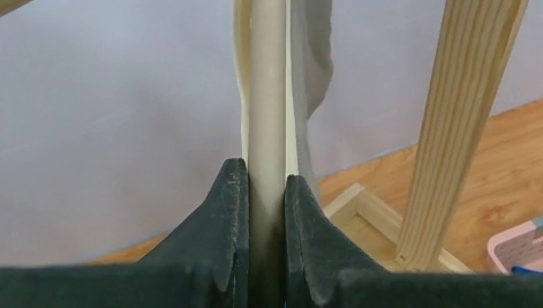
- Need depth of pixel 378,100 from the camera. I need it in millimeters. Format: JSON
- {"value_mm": 658}
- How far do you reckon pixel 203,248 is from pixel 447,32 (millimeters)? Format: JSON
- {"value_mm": 295}
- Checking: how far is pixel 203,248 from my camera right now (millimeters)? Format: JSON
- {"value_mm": 90}
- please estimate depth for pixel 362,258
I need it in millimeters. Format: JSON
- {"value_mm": 86}
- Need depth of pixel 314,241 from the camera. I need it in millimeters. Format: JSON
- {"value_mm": 93}
